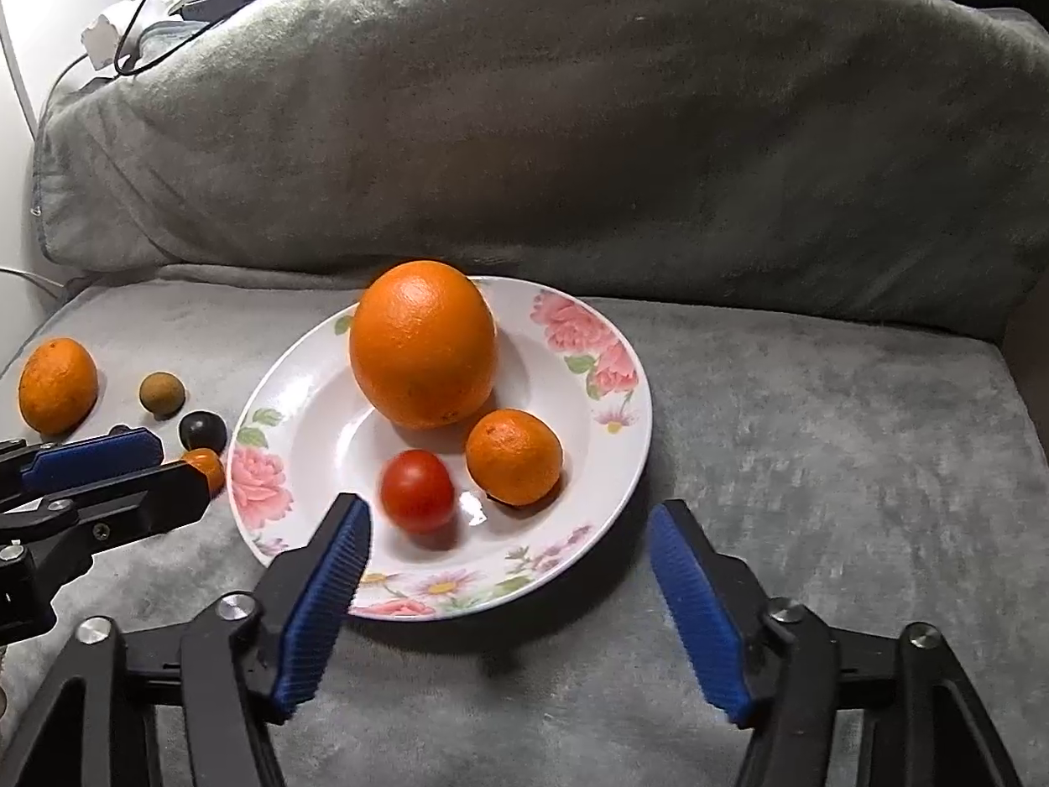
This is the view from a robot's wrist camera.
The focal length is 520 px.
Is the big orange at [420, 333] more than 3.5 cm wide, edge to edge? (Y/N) Y
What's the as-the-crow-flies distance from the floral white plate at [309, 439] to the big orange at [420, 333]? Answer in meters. about 0.081 m
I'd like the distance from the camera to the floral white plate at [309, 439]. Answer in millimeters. about 228 mm
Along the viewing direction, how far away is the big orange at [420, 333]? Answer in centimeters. about 19.9 cm
